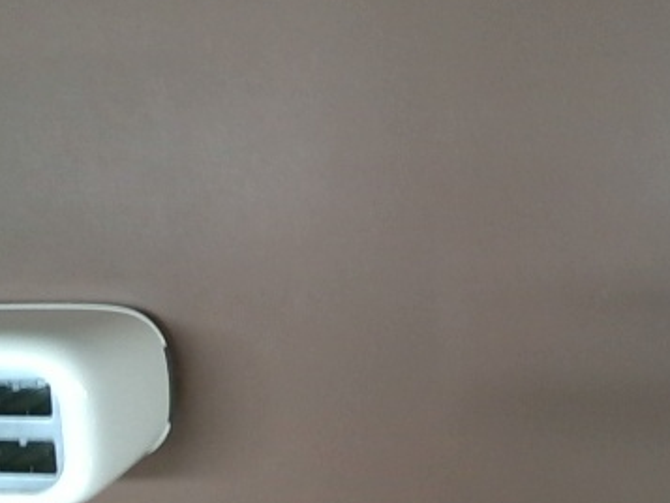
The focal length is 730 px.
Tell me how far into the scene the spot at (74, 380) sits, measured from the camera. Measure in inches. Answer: Approximately 19.6 in.
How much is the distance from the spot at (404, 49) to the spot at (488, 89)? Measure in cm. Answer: Roughly 7.6 cm in a straight line.
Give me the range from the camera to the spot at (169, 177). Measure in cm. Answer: Somewhere near 64.0 cm.
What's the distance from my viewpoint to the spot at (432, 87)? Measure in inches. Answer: That's 24.1 in.
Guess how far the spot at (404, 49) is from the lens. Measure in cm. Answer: That's 61.5 cm.
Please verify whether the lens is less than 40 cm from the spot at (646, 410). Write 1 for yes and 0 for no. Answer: 0
